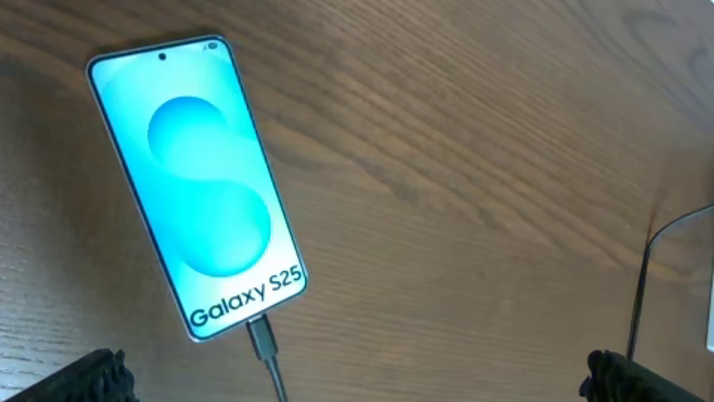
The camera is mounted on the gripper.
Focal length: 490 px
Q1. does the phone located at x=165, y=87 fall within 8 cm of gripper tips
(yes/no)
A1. no

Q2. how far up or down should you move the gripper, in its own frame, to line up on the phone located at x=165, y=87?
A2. up 2.2 cm

